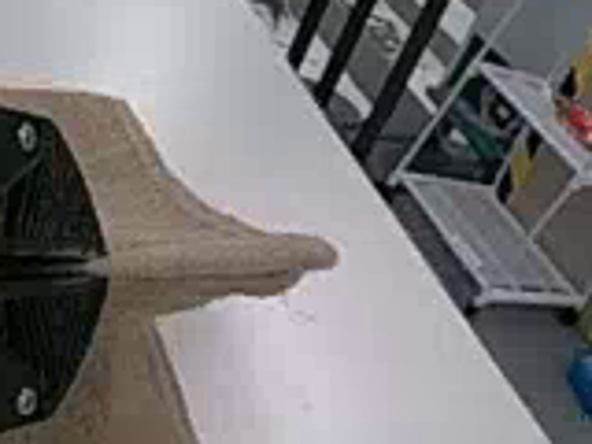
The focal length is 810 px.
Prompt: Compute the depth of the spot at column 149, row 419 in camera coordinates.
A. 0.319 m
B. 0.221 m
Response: A. 0.319 m

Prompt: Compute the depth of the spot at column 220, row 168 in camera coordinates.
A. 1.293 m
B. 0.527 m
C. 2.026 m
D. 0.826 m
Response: B. 0.527 m

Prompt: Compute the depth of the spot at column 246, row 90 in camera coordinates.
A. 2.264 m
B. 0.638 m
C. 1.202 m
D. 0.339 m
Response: B. 0.638 m

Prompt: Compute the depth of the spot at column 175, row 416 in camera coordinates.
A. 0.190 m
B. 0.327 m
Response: B. 0.327 m

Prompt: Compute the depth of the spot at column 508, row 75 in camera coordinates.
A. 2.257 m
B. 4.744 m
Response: A. 2.257 m

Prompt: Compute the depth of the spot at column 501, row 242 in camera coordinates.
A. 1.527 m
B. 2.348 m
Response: B. 2.348 m

